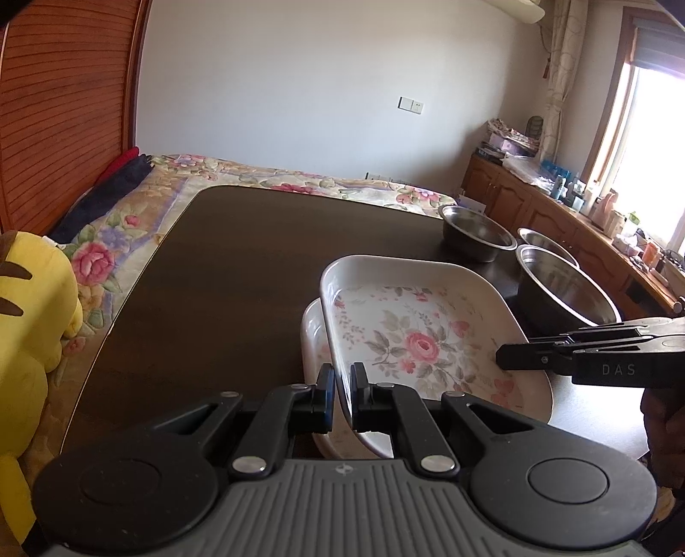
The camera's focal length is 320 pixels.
**Question:** Does the spot at pixel (165, 87) appear deeper in the image than the spot at pixel (487, 355)?
(A) Yes (B) No
**Answer:** (A) Yes

**Question:** Does the spot at pixel (145, 291) appear deeper in the image than the spot at pixel (309, 145)?
(A) No (B) Yes
**Answer:** (A) No

**Question:** Does the spot at pixel (117, 171) appear deeper in the image than the spot at pixel (154, 405)?
(A) No (B) Yes
**Answer:** (B) Yes

**Question:** Report the depth value at the spot at pixel (422, 207).
(A) 137 cm (B) 86 cm
**Answer:** (A) 137 cm

**Question:** I need the actual distance from the spot at pixel (309, 145) to the spot at pixel (487, 355), not the on-screen one.
(A) 118 cm (B) 364 cm (C) 207 cm (D) 639 cm
**Answer:** (C) 207 cm

**Question:** Estimate how far the spot at pixel (117, 171) lies from the spot at pixel (154, 405) in the physical scene.
(A) 103 cm (B) 169 cm
**Answer:** (A) 103 cm

